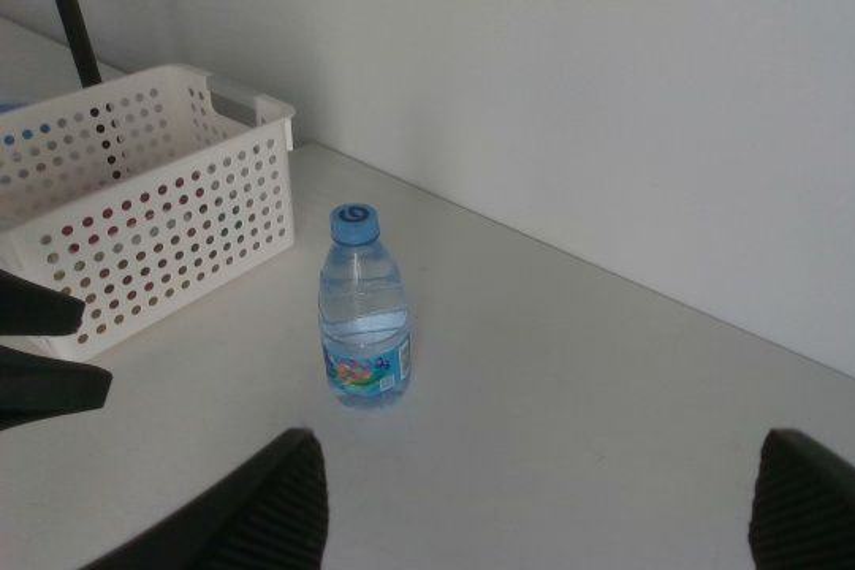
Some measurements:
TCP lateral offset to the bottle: Left 4.2 inches
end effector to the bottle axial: 14.3 inches
